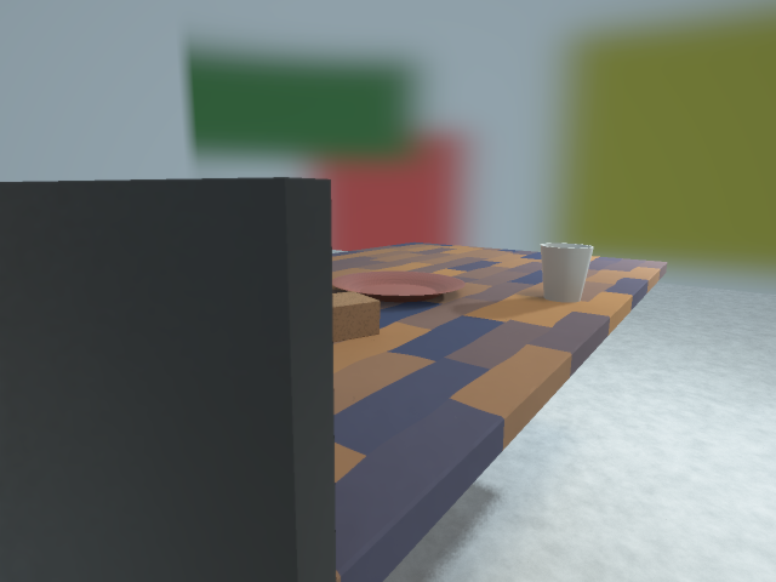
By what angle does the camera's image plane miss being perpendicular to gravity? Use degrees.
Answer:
78 degrees
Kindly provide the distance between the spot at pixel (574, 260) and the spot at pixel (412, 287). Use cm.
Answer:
26.1 cm
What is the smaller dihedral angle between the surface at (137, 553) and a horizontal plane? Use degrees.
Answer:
90 degrees
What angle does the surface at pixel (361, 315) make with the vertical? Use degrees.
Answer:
0 degrees
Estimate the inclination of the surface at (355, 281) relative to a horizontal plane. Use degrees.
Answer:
20 degrees
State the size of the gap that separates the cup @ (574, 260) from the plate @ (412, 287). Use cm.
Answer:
12.3 cm
